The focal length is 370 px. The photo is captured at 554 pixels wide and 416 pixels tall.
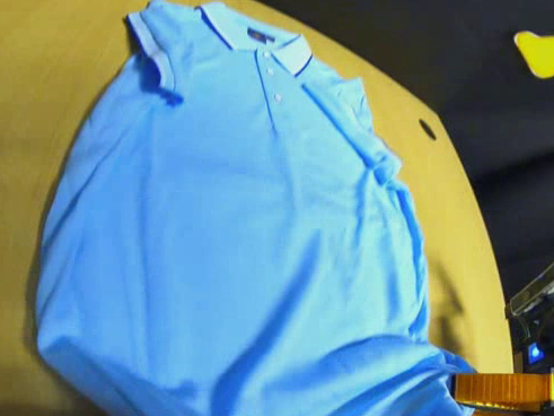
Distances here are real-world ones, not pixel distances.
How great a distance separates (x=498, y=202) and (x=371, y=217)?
741 millimetres

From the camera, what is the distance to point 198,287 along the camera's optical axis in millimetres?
196

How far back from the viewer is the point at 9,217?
153 mm

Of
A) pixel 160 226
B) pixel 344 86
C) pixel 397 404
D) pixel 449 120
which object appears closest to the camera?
pixel 160 226

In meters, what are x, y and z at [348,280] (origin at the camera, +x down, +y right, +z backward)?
(0.064, 0.058, -0.279)

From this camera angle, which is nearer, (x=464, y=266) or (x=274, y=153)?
(x=274, y=153)

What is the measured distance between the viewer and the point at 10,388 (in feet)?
0.362

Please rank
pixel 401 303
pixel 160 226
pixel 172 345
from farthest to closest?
pixel 401 303
pixel 160 226
pixel 172 345

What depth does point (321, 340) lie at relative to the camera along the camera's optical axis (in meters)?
0.227

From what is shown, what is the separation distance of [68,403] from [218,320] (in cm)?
9.8

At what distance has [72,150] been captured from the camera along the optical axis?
0.620 ft

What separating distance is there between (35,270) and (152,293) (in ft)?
0.211

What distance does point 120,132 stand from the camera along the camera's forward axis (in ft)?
0.705

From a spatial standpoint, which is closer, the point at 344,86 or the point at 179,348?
the point at 179,348

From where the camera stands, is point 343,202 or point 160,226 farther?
point 343,202

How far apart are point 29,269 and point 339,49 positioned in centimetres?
64.1

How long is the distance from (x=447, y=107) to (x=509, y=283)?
0.506m

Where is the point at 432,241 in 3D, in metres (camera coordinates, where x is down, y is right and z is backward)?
(0.041, 0.211, -0.454)

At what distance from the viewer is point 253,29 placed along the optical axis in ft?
1.461

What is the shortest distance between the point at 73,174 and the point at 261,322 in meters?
0.149

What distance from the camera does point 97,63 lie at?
0.248m

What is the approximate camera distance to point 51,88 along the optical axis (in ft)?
0.691

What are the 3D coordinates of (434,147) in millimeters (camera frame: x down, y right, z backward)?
(-149, 315, -669)
